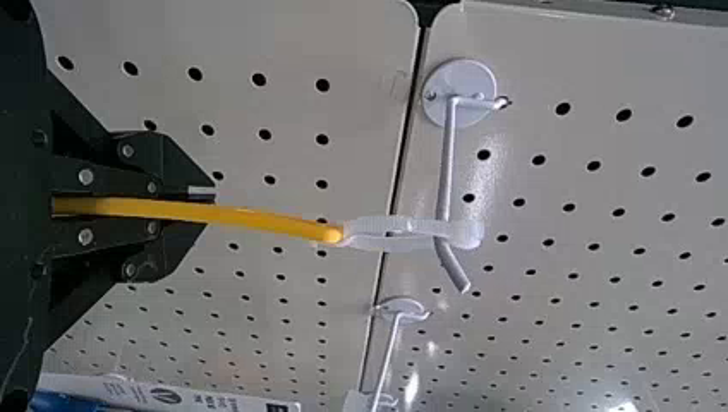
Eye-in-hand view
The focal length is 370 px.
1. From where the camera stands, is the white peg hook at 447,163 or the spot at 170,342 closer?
white peg hook at 447,163
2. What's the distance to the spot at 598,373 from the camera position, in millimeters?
337
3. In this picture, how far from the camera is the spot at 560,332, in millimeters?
295
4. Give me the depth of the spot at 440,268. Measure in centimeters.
25.1
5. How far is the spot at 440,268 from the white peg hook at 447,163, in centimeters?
12.8
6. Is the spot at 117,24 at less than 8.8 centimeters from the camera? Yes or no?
No.
